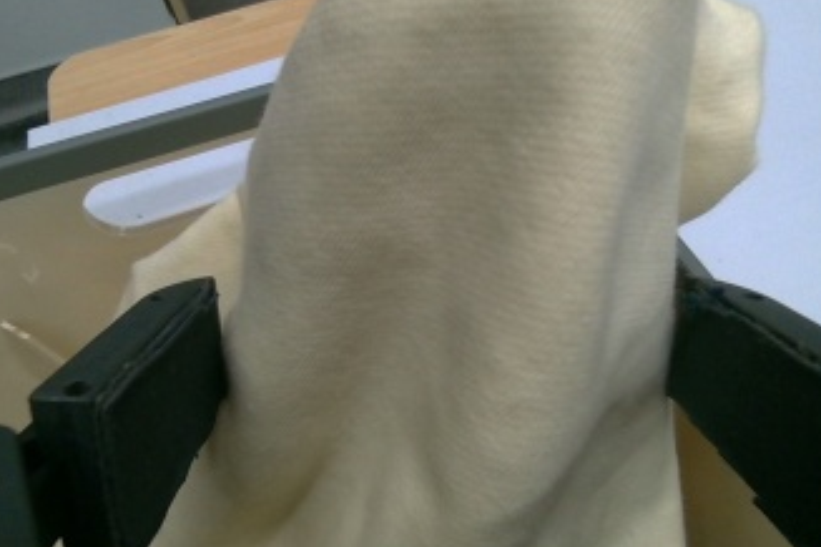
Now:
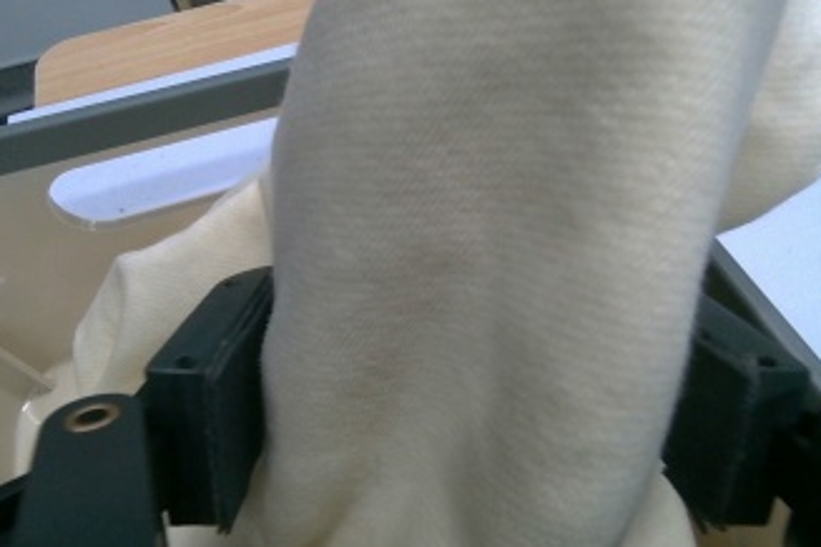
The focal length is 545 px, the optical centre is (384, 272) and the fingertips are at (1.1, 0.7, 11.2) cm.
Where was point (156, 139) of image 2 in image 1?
[173, 153]
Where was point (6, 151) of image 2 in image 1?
[38, 170]
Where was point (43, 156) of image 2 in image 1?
[73, 173]
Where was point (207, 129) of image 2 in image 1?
[216, 143]
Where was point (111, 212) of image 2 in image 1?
[133, 218]
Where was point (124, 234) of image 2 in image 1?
[148, 238]
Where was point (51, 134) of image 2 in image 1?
[78, 153]
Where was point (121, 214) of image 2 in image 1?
[142, 220]
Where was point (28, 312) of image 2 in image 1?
[65, 310]
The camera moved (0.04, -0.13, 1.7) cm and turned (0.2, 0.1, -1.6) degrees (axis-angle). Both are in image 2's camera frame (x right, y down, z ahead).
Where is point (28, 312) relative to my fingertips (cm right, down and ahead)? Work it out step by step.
Same point in image 1: (65, 310)
Lens distortion: small
Without the rotation = (65, 310) rotated by (-0.2, -0.1, 1.6) degrees = (63, 303)
Parallax in x = 63 − 28 = 35 px
Pixels from centre = 63 − 384 = -321 px
Depth = (focal length × move right − pixels from centre × move ahead) ÷ parallax = (545 × 0.04 − (-321) × 1.7) ÷ 35 = (21.8 − (-545.7)) ÷ 35 = 567.5 ÷ 35 = 16.2 cm
Right of the camera = (x − centre x) × depth ÷ focal length = (28 − 384) × 16.2 ÷ 545 = -10.6 cm
Down from the camera = (y − centre y) × depth ÷ focal length = (312 − 272) × 16.2 ÷ 545 = 1.2 cm
Offset = (right, down, depth) − fingertips = (-10.6, 1.2, 16.2) − (1.1, 0.7, 11.2) = (-11.7, 0.5, 5.0) cm
Between the fingers? no
